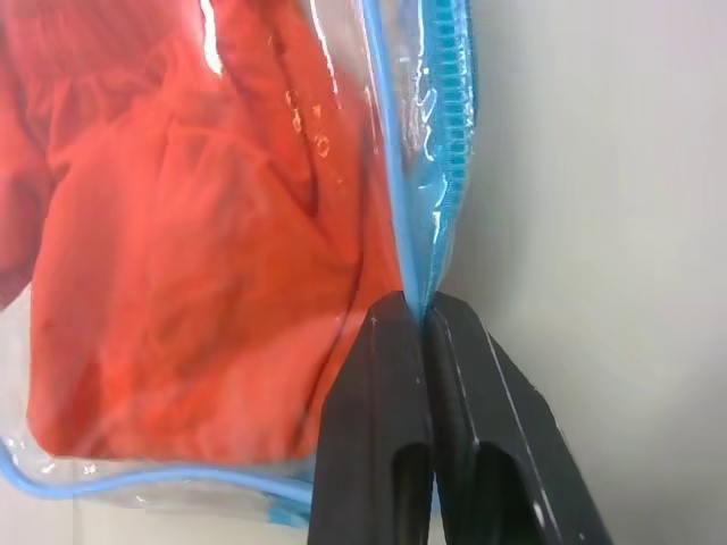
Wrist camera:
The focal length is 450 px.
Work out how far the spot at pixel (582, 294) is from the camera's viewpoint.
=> 0.109 m
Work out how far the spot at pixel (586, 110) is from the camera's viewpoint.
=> 0.106 m
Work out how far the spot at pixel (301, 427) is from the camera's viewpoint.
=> 0.111 m
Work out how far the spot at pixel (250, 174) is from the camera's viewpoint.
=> 0.117 m
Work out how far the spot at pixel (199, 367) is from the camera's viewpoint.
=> 0.126 m
